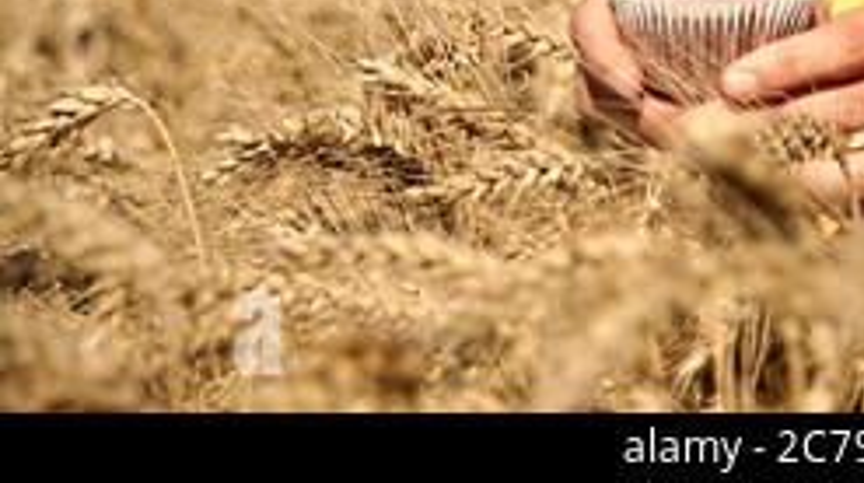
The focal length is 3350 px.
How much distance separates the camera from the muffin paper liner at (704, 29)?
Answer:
Roughly 117.5 centimeters
